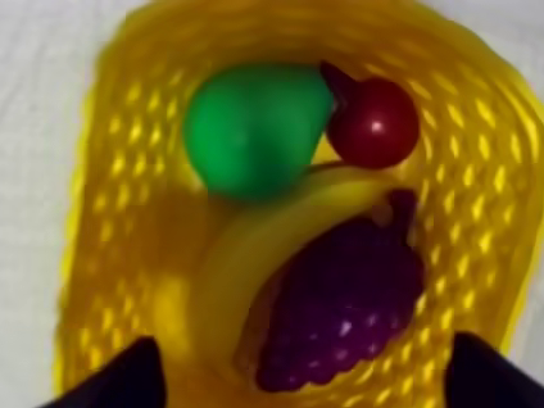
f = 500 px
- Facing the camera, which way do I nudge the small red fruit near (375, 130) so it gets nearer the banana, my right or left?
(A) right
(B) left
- (A) right
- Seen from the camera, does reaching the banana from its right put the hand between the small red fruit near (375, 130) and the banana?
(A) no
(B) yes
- (B) yes
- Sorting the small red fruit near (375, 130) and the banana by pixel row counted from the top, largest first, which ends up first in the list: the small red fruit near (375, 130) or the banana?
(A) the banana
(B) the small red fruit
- (A) the banana
